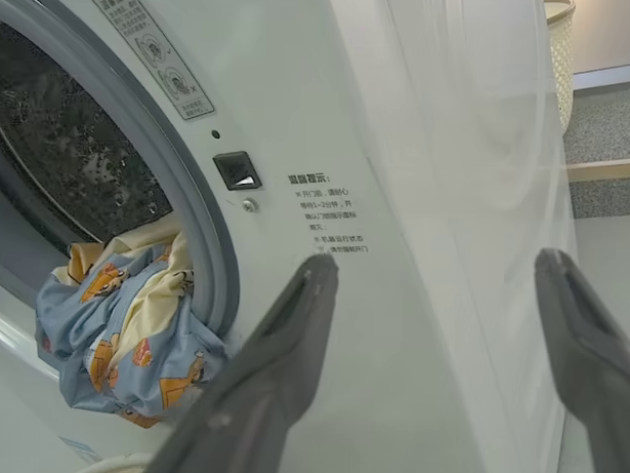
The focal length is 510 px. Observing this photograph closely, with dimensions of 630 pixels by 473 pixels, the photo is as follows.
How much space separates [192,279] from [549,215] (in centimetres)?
36.9

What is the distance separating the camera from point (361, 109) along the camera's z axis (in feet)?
0.71

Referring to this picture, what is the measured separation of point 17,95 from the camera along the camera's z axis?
1.790 ft

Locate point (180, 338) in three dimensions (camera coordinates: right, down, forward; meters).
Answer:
(-0.090, 0.070, 0.386)

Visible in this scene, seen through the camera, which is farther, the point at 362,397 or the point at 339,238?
the point at 362,397

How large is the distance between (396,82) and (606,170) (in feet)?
2.52

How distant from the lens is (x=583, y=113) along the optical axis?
1.00 m

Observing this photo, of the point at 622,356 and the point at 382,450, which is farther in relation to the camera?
the point at 382,450

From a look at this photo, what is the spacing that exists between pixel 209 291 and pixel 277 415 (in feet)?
1.02

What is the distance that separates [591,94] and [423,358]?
1.03 meters

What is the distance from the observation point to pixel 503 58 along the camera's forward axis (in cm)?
38.2

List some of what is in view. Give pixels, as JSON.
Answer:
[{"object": "pale wicker bin", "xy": [558, 54]}]

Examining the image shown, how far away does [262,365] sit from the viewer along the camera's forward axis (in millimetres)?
85

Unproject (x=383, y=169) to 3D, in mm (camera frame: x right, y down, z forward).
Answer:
(31, -30, 229)

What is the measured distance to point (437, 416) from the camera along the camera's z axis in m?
0.32

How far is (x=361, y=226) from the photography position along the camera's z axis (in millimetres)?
252

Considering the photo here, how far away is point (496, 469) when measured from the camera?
0.35 meters
